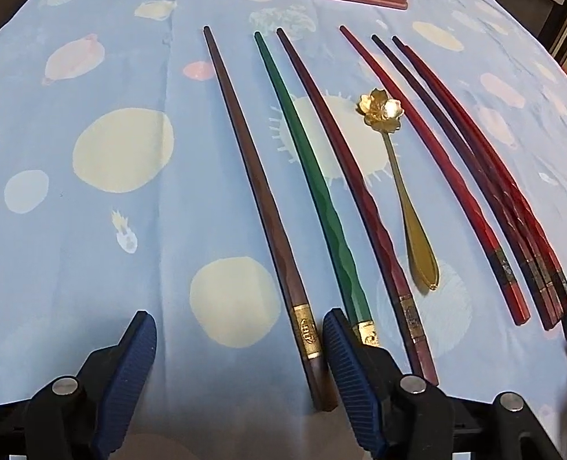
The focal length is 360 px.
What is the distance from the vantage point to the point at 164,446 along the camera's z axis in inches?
3.81

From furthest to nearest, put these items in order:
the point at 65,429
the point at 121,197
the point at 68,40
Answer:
1. the point at 68,40
2. the point at 121,197
3. the point at 65,429

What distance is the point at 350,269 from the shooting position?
0.464 ft

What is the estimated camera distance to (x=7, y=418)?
0.190 feet

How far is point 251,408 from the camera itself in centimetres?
10.9

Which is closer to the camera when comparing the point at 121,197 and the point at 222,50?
the point at 121,197

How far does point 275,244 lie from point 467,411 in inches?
3.71

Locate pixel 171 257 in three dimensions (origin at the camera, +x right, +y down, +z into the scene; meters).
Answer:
(-0.043, 0.011, 0.132)

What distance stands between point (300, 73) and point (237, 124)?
6.2 centimetres

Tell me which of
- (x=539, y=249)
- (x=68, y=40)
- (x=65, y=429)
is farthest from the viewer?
(x=68, y=40)

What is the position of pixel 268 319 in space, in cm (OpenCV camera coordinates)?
(-0.5, 3.2, 12.7)

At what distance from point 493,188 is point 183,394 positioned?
19.4cm

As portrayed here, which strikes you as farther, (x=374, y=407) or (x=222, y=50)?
(x=222, y=50)

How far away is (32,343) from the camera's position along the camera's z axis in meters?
0.103

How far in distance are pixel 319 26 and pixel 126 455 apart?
0.287 m

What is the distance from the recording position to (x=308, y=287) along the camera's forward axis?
0.135 m

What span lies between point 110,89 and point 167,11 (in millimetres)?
102

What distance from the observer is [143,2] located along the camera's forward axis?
0.231 meters

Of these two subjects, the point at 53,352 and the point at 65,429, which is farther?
the point at 53,352

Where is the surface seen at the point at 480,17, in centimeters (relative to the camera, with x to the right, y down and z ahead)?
(27.8, -27.9, 36.3)

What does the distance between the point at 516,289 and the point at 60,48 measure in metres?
0.314

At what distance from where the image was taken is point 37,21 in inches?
8.20

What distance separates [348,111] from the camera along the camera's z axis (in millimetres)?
193
